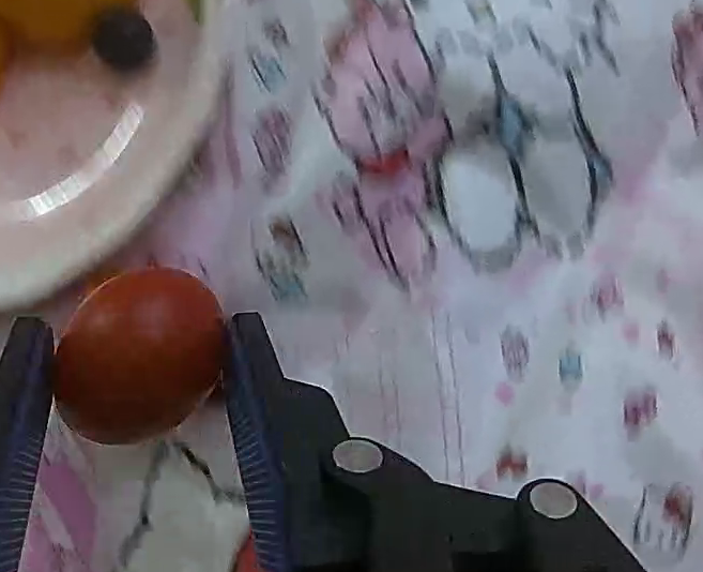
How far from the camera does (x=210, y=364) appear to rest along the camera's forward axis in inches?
4.74

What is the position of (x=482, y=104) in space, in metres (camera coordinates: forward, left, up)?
(0.176, -0.038, 0.047)

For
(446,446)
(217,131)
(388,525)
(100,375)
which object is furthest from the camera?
(217,131)

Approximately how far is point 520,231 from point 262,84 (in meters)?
0.094

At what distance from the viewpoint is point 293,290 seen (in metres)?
0.190

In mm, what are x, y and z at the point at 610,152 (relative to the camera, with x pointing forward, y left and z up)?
(176, -76, 33)

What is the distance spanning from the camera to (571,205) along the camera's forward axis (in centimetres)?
17.9

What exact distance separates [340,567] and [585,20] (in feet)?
0.529

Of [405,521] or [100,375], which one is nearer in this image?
[405,521]

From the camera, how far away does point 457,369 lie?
0.174 metres

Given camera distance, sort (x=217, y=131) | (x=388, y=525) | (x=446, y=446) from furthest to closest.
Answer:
(x=217, y=131) → (x=446, y=446) → (x=388, y=525)

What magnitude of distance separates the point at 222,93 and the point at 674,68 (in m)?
0.146

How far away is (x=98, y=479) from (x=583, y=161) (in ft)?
0.576

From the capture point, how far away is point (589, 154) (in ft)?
0.579

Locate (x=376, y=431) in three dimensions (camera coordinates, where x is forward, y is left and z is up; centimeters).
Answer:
(17.6, -0.8, -3.9)

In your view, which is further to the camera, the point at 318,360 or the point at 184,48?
the point at 184,48

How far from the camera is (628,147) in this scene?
0.176 m

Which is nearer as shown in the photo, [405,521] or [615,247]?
[405,521]

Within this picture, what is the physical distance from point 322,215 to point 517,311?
61 millimetres

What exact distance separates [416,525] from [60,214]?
192mm

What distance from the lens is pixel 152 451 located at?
0.649 ft

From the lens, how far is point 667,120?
17.3 centimetres

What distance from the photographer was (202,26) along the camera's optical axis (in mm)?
206
